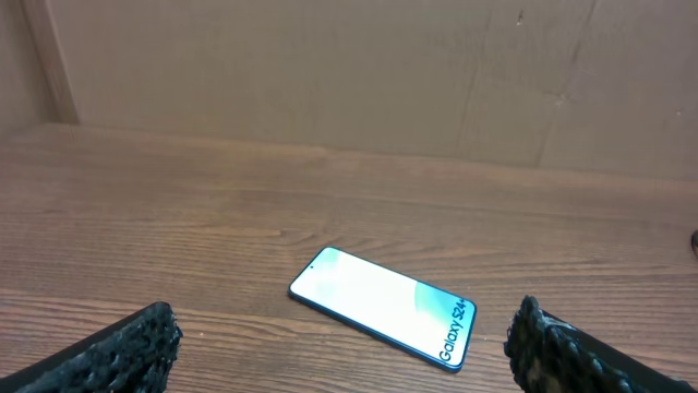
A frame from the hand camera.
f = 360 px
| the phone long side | 15.8cm |
